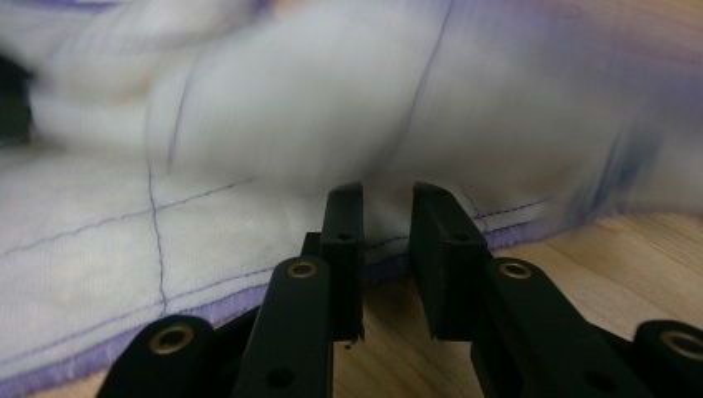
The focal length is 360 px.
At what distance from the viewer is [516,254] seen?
0.095 meters

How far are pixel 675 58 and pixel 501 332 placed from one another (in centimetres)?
15.9

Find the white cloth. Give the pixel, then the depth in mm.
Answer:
[274, 125], 106 mm

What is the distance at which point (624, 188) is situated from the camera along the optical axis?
11.3cm

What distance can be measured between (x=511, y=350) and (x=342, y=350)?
5.5cm

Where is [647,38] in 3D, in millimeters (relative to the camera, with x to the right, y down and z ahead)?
(126, -68, 152)

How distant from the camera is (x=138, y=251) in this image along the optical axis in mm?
99

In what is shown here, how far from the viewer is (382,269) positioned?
0.308ft

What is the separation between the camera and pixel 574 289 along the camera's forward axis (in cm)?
10.5

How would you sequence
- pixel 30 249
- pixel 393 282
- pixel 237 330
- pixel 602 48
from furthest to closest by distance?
pixel 602 48, pixel 30 249, pixel 393 282, pixel 237 330

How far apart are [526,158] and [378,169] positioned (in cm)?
4.3

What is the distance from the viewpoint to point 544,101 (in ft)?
0.354

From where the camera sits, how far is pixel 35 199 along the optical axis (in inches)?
4.18

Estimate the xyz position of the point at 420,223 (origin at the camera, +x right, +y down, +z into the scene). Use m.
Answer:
(0.017, 0.006, 0.089)

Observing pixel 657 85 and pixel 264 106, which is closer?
pixel 264 106

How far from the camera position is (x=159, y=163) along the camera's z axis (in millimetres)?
111

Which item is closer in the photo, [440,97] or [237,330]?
[237,330]

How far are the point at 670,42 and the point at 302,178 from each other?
0.166m
